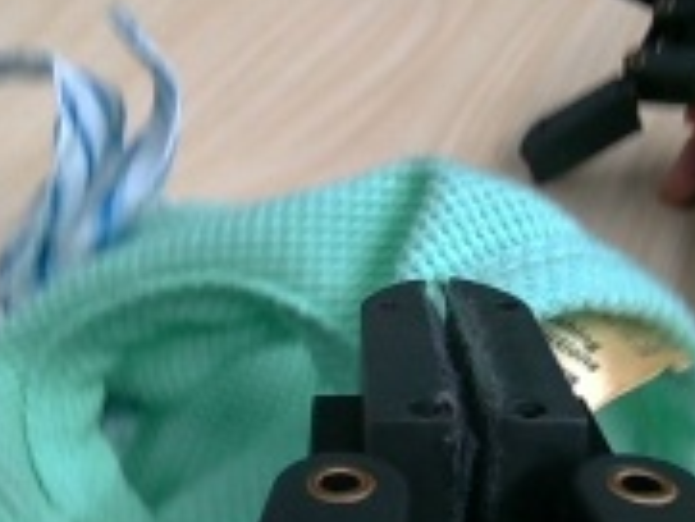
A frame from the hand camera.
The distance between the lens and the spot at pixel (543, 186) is 29 cm.
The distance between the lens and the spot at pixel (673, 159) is 32 cm.
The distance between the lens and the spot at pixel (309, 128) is 28 cm.
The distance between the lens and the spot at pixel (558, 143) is 28 cm.
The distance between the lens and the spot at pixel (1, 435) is 16 cm.
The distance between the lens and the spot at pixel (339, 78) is 30 cm.
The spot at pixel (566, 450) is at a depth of 8 cm.
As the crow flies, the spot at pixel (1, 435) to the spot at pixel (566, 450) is 12 cm.
